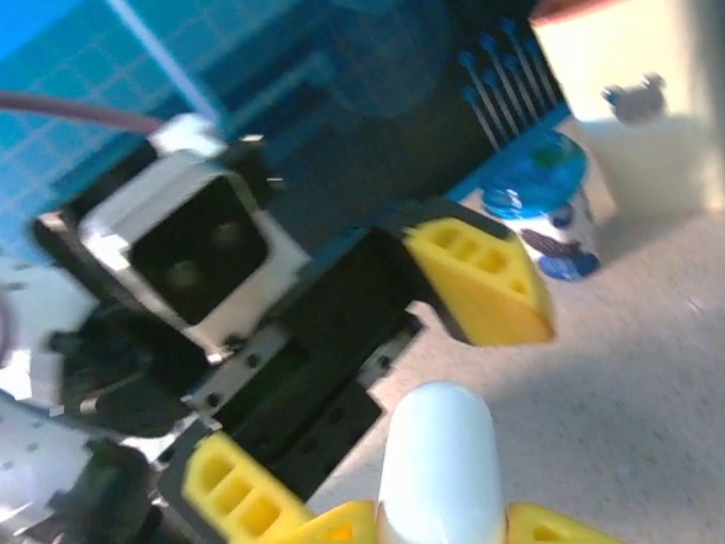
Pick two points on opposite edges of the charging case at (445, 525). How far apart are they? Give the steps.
Actual size ~ 1.8 cm
Edge pixels: (380, 525), (505, 525)
Apparent size = 505 - 380 = 125 px
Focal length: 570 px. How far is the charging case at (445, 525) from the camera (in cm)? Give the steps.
Depth = focal length * actual size / apparent size = 570 * 1.8 / 125 = 8.2 cm
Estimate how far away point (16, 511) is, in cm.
38.5
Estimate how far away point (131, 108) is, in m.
0.623
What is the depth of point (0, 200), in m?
0.608
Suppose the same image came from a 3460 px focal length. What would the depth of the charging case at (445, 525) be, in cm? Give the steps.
Depth = focal length * actual size / apparent size = 3460 * 1.8 / 125 = 49.8 cm
